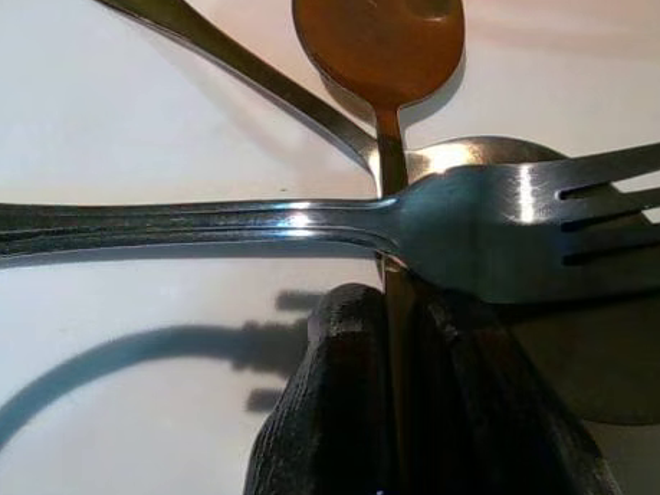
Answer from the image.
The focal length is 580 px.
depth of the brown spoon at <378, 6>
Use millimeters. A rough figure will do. 135
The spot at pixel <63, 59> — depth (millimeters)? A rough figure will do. 147
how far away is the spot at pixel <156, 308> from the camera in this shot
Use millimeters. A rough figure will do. 109
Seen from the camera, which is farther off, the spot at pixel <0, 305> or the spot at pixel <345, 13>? spot at pixel <345, 13>
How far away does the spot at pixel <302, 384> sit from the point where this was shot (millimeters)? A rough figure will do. 73
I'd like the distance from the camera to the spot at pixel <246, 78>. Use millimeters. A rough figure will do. 136
